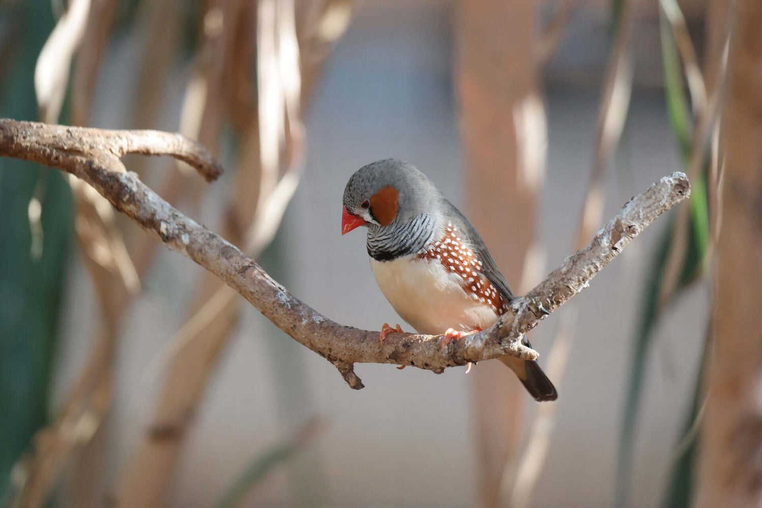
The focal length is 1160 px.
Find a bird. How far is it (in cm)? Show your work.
Position in the image: (431, 261)
Edge pixels: (357, 170), (542, 401)
Size in pixels = sqrt((542 - 357)**2 + (401 - 170)**2) = 296 px
Physical size ~ 10.0 cm
Distance = focal length * physical size / size in pixels = 1160 * 10.0 / 296 = 39.2 cm
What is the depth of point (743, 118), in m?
0.406
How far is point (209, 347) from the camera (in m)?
0.510
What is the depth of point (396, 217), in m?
0.392
